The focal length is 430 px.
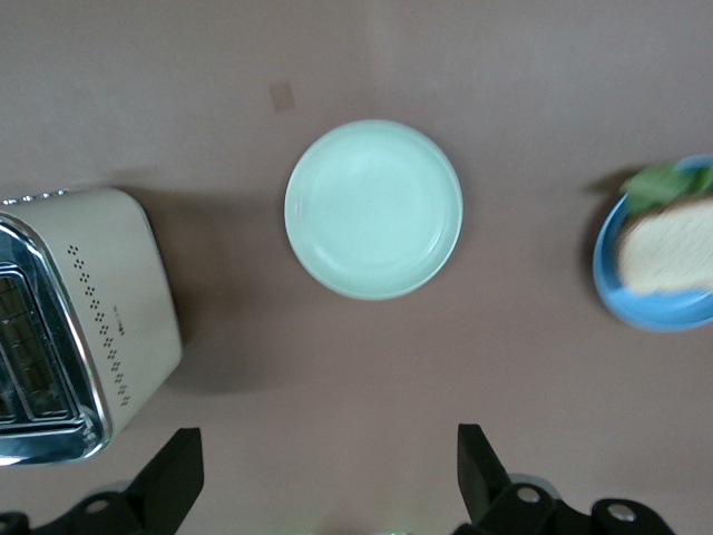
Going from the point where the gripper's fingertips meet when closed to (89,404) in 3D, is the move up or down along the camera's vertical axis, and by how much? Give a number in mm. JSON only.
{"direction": "down", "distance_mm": 60}

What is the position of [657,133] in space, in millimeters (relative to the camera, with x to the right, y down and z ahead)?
(328, -153, 471)

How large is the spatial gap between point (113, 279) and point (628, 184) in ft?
1.776

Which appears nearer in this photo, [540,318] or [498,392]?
[540,318]

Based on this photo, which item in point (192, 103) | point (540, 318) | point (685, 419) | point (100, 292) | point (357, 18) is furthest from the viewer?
point (685, 419)

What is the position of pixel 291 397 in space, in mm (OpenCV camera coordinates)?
(-95, 173, 597)

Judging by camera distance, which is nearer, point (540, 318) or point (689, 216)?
point (689, 216)

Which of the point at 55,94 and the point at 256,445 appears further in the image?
the point at 256,445

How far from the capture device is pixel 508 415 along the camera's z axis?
1.940 ft

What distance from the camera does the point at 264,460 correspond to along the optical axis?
63.4 centimetres

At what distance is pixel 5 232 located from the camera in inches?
13.55

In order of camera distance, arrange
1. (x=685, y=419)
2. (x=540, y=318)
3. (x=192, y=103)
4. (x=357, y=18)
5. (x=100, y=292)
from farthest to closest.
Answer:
(x=685, y=419) → (x=540, y=318) → (x=192, y=103) → (x=357, y=18) → (x=100, y=292)

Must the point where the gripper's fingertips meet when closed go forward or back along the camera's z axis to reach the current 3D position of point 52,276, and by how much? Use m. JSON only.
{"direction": "forward", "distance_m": 0.196}

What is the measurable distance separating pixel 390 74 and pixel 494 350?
1.179 feet

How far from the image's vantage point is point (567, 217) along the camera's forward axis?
50.4 cm

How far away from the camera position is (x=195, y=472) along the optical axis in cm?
14.5

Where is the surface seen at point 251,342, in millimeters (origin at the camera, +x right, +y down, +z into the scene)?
(-144, 93, 572)

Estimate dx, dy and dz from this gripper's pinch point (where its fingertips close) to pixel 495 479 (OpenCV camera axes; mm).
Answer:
(46, -7, -50)

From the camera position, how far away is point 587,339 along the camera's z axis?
1.809ft

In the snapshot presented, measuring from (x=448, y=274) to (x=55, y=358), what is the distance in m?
0.415

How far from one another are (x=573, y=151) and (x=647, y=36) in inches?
5.05

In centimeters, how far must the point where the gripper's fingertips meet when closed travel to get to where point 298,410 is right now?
46.5

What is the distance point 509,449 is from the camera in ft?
1.999

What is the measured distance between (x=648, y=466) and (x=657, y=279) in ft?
0.958

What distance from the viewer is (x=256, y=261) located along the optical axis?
0.536m

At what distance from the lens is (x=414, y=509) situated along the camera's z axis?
652 millimetres

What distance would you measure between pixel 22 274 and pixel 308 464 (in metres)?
0.444
